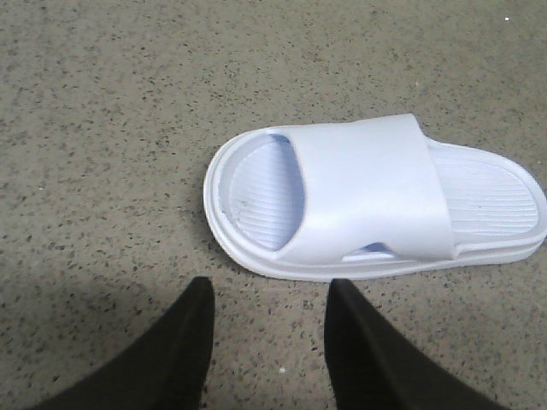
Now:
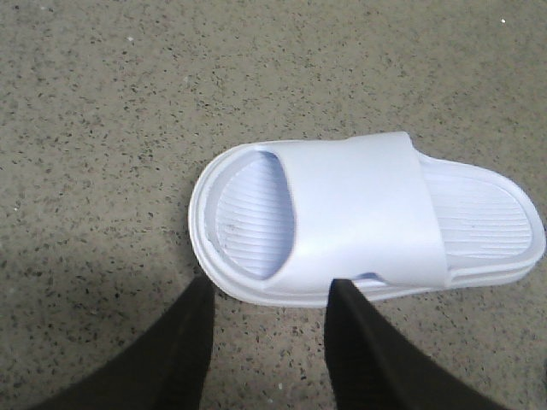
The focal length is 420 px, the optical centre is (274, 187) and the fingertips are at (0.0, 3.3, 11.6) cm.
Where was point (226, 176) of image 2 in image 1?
[239, 156]
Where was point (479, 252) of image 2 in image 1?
[485, 230]
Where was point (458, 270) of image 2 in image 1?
[465, 245]
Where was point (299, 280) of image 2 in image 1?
[310, 251]
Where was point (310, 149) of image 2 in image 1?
[320, 130]
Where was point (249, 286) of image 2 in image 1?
[261, 256]
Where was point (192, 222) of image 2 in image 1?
[207, 198]
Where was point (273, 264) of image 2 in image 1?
[284, 237]
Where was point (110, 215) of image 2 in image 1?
[129, 195]
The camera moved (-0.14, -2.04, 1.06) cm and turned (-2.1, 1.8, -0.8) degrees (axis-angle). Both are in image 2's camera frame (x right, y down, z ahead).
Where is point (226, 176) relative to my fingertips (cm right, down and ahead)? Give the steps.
Same point in image 1: (239, 156)
Lens distortion: small
Without the rotation = (239, 156) rotated by (2.1, -1.8, 0.8) degrees = (226, 140)
Disparity in y = 140 - 176 = -36 px
Pixels from centre = 140 - 187 = -47 px
Depth = (focal length * move down - pixels from centre * move ahead) / disparity = (420 * (-2.04) - (-47) * 1.06) / (-36) = (-856.8 - (-49.82)) / (-36) = -806.98 / (-36) = 22.4 cm
Right of the camera = (x - centre x) * depth / focal length = (226 - 274) * 22.4 / 420 = -2.6 cm
Down from the camera = (y - centre y) * depth / focal length = (176 - 187) * 22.4 / 420 = -0.6 cm
From the fingertips = (right, down, depth) - fingertips = (-2.6, -0.6, 22.4) - (0.0, 3.3, 11.6) = (-2.6, -3.9, 10.8) cm
Between the fingers? no
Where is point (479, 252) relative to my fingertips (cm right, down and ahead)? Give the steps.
Same point in image 1: (485, 230)
Lens distortion: small
Without the rotation = (485, 230) rotated by (2.1, -1.8, 0.8) degrees = (468, 217)
Disparity in y = 217 - 252 = -35 px
Pixels from centre = 217 - 187 = 30 px
Depth = (focal length * move down - pixels from centre * move ahead) / disparity = (420 * (-2.04) - 30 * 1.06) / (-35) = (-856.8 - 31.8) / (-35) = -888.6 / (-35) = 25.4 cm
Right of the camera = (x - centre x) * depth / focal length = (479 - 274) * 25.4 / 420 = 12.4 cm
Down from the camera = (y - centre y) * depth / focal length = (252 - 187) * 25.4 / 420 = 3.9 cm
From the fingertips = (right, down, depth) - fingertips = (12.4, 3.9, 25.4) - (0.0, 3.3, 11.6) = (12.4, 0.6, 13.8) cm
Between the fingers? no
